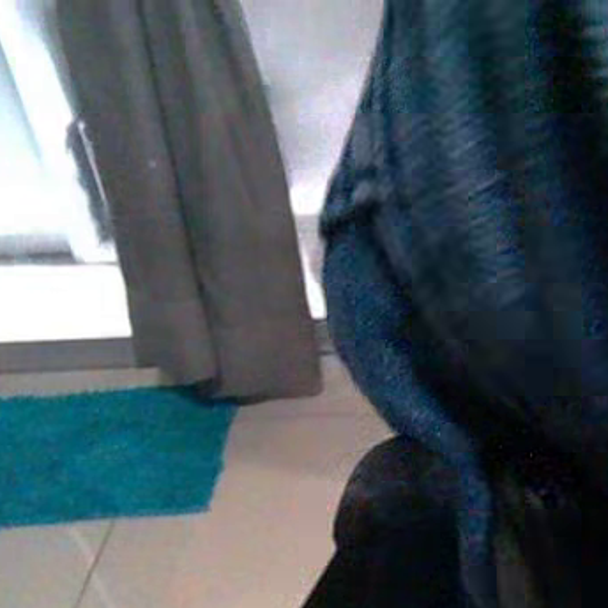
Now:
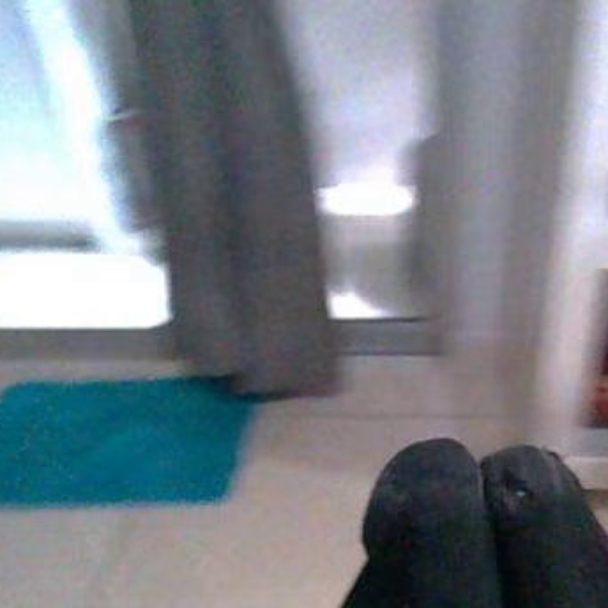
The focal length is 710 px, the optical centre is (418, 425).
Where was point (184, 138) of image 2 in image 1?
[140, 142]
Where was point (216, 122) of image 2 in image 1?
[171, 124]
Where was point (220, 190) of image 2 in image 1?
[180, 193]
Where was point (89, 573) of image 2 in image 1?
[68, 589]
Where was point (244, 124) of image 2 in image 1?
[200, 125]
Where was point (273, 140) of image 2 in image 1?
[230, 140]
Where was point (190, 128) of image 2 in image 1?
[145, 131]
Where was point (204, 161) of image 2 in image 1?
[161, 165]
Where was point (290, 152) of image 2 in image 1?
[249, 151]
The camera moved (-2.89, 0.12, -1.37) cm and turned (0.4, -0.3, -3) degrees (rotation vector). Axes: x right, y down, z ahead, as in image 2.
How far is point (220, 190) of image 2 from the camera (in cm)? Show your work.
Same point in image 1: (180, 193)
Lens distortion: small
With the camera's turn undone = (180, 193) rotated by (-0.4, 0.3, 3) degrees = (197, 187)
Shift in x = 197 - 220 = -23 px
Pixels from centre = 197 - 418 = -221 px
Depth = (focal length * move right - pixels from centre * move ahead) / shift = (710 * (-2.89) - (-221) * (-1.37)) / (-23) = (-2051.9 - 302.77) / (-23) = -2354.67 / (-23) = 102.4 cm
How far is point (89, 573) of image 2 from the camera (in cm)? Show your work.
Same point in image 1: (68, 589)
Lens distortion: small
With the camera's turn undone = (68, 589) rotated by (-0.4, 0.3, 3) degrees = (64, 575)
Shift in x = 64 - 89 = -25 px
Pixels from centre = 64 - 418 = -354 px
Depth = (focal length * move right - pixels from centre * move ahead) / shift = (710 * (-2.89) - (-354) * (-1.37)) / (-25) = (-2051.9 - 484.98) / (-25) = -2536.88 / (-25) = 101.5 cm
